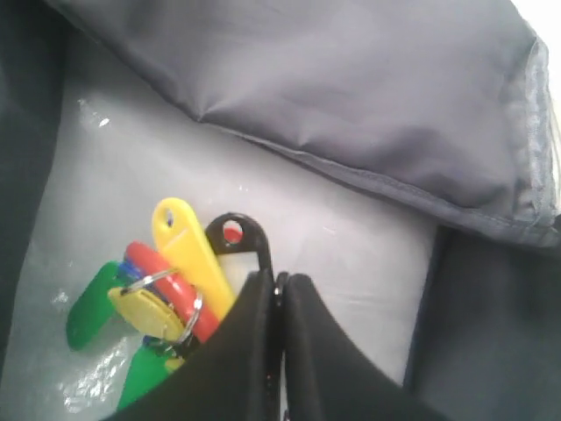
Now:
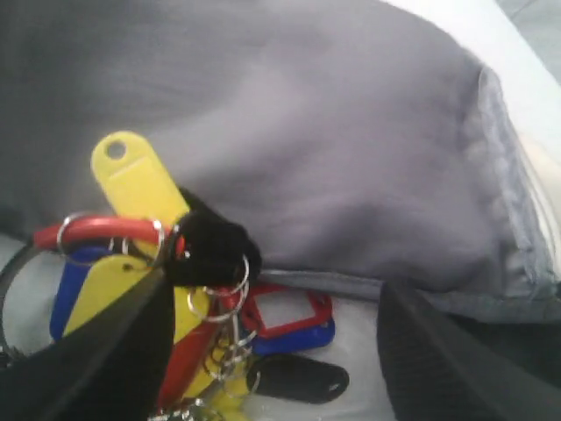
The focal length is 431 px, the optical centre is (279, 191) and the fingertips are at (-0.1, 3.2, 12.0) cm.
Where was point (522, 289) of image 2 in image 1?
[527, 217]
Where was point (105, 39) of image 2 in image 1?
out of view
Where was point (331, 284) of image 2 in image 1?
[380, 186]
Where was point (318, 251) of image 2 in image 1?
[379, 157]
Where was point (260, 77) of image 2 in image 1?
[348, 17]
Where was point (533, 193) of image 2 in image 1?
[553, 145]
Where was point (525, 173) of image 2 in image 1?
[550, 129]
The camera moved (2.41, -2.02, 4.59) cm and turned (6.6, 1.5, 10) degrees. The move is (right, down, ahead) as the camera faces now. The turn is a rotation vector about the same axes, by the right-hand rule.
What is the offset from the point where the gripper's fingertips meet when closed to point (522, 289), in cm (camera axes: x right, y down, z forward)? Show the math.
Same point in image 1: (527, 217)
Lens distortion: small
With the camera's turn undone = (527, 217) rotated by (-6.6, -1.5, -10) degrees = (519, 224)
Shift in y = 224 − 289 = -65 px
Pixels from centre = 224 − 191 = 33 px
Depth = (focal length × move down − pixels from centre × move ahead) / shift = (431 × (-2.02) − 33 × 4.59) / (-65) = (-870.62 − 151.47) / (-65) = -1022.09 / (-65) = 15.7 cm
Right of the camera = (x − centre x) × depth / focal length = (522 − 279) × 15.7 / 431 = 8.9 cm
Down from the camera = (y − centre y) × depth / focal length = (289 − 191) × 15.7 / 431 = 3.6 cm
Offset = (right, down, depth) − fingertips = (8.9, 3.6, 15.7) − (-0.1, 3.2, 12.0) = (9.0, 0.4, 3.7) cm
Is that point where the fingertips would close? no
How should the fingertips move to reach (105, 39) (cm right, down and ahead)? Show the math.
Same point in image 1: out of view, so can't triangulate
Depth ≈ 19.0 cm
Right of the camera = (x − centre x) × depth / focal length = (105 − 279) × 19.0 / 431 = -7.7 cm
Down from the camera = (y − centre y) × depth / focal length = (39 − 191) × 19.0 / 431 = -6.7 cm
Offset = (right, down, depth) − fingertips = (-7.7, -6.7, 19.0) − (-0.1, 3.2, 12.0) = (-7.6, -9.9, 7.0) cm
Is that point where the fingertips would close? no
